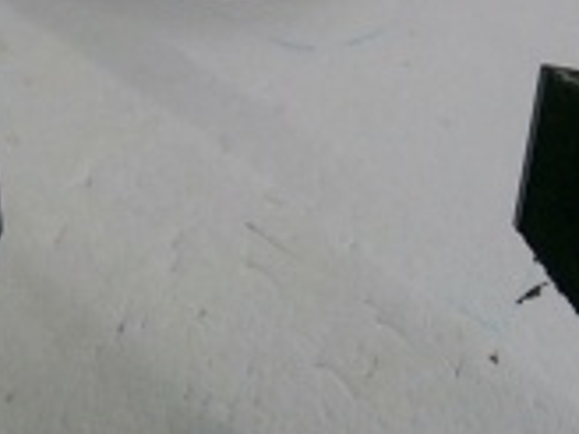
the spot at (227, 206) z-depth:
7.8 in
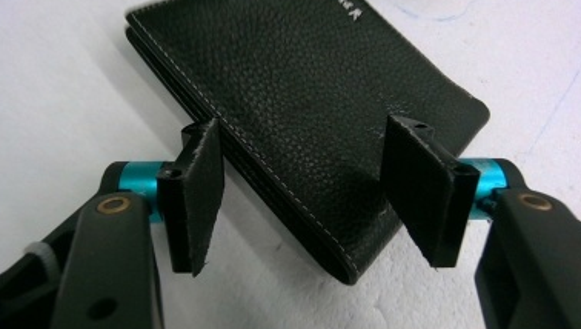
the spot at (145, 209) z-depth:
2.6 in
